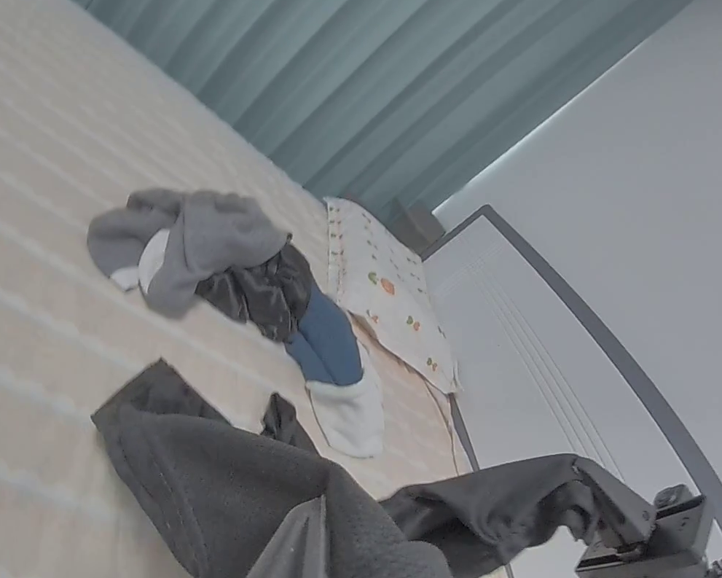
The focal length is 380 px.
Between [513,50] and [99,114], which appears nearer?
[99,114]

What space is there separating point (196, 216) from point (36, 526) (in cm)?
38.8

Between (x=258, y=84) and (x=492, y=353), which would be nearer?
(x=492, y=353)

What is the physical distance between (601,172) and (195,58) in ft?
5.017

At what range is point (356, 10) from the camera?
4.109ft

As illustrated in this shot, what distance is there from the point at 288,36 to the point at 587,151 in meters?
1.185

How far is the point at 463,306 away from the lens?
117.8 centimetres

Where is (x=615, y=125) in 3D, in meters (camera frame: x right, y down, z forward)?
(0.955, -0.618, 1.212)

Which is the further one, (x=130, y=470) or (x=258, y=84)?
(x=258, y=84)

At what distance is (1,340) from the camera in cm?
23.9

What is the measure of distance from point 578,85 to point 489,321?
1255mm

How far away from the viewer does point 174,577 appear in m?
0.234

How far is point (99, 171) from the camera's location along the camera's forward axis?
1.579ft

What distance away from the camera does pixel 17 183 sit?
0.341m

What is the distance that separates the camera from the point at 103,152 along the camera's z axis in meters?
0.519

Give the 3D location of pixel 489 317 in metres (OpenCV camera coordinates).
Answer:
(0.377, 0.080, 1.076)

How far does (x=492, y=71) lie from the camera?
1.436 metres

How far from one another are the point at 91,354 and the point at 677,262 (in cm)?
113.5

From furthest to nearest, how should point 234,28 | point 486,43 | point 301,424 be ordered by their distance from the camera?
point 486,43, point 234,28, point 301,424

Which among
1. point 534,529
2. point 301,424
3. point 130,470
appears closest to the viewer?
point 534,529

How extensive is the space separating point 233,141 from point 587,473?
1158mm

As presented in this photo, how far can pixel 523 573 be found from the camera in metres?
0.586

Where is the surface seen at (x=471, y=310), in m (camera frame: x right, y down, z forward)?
(0.342, 0.063, 1.144)
